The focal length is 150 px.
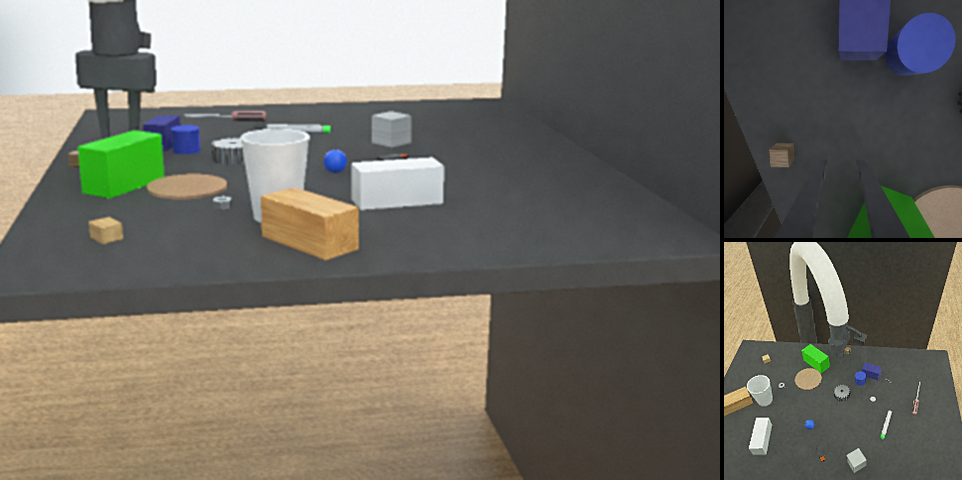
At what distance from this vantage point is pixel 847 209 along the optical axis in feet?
0.59

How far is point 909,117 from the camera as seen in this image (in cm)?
15.1

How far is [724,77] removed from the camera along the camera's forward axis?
14.6 cm

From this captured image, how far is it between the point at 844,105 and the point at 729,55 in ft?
0.41

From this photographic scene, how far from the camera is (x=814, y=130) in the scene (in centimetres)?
15.7

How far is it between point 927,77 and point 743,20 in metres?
0.18

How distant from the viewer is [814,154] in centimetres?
16.3

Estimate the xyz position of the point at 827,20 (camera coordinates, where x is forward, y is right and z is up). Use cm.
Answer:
(13.2, -1.4, 9.1)

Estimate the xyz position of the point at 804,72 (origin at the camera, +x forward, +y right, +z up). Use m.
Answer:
(0.143, -0.038, 0.046)

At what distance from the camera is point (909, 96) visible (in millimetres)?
146

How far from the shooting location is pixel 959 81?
0.14 metres

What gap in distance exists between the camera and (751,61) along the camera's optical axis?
0.14 meters

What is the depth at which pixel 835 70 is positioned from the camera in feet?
0.47

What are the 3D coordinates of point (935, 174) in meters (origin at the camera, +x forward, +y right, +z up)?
(0.165, 0.100, -0.060)
